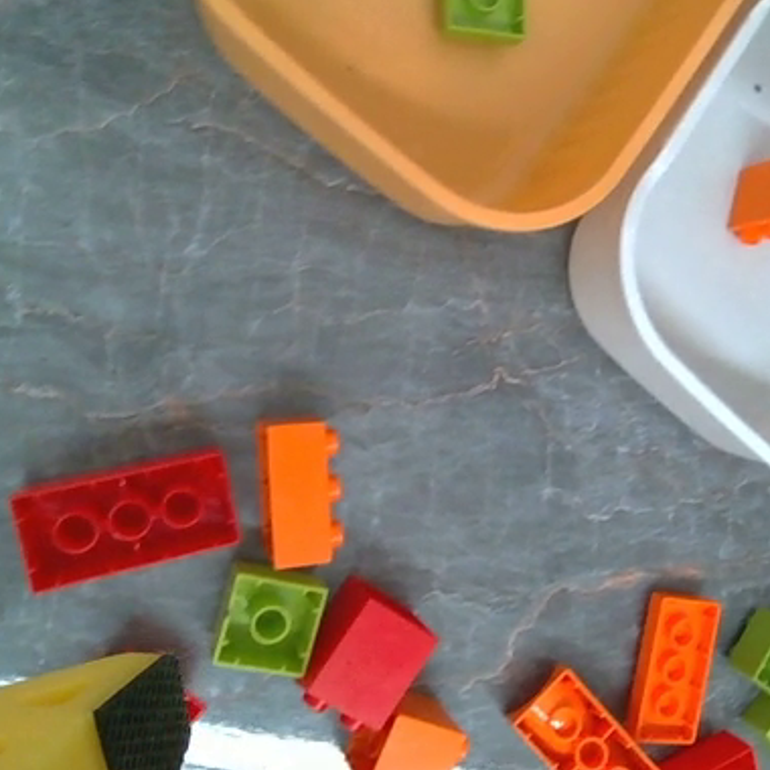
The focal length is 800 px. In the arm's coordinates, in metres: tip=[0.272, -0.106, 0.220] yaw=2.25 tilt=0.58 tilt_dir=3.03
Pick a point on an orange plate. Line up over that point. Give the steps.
Orange plate: at (594, 754)
Where the gripper would land: (255, 478)
Error right in the picture ~ 0.128 m
Error up in the picture ~ -0.121 m
Picture right, in the arm's axes = (cos(yaw), sin(yaw)) = (cos(2.25), sin(2.25)) = (-0.628, 0.778)
Picture up, in the arm's axes = (-sin(yaw), cos(yaw)) = (-0.778, -0.628)
Move = error right * picture right + error up * picture up = 0.128 * (-0.628, 0.778) + (-0.121) * (-0.778, -0.628) = (0.014, 0.176) m
Goal = tip + move = (0.272, -0.106) + (0.014, 0.176) = (0.286, 0.070) m
Length of the move = sqrt(0.014**2 + 0.176**2) = 0.177 m
Lined up already (within 0.02 m)? 0.177 >= 0.02, so no
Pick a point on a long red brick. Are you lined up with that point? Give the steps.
Long red brick: at (122, 519)
Where the gripper would land: (255, 478)
Error right in the picture ~ -0.042 m
Error up in the picture ~ -0.009 m
Picture right, in the arm's axes = (cos(yaw), sin(yaw)) = (cos(2.25), sin(2.25)) = (-0.628, 0.778)
Picture up, in the arm's axes = (-sin(yaw), cos(yaw)) = (-0.778, -0.628)
Move = error right * picture right + error up * picture up = -0.042 * (-0.628, 0.778) + (-0.009) * (-0.778, -0.628) = (0.033, -0.027) m
Goal = tip + move = (0.272, -0.106) + (0.033, -0.027) = (0.305, -0.133) m
Length of the move = sqrt(0.033**2 + (-0.027)**2) = 0.043 m
Lined up (within 0.02 m)? 0.043 >= 0.02, so no
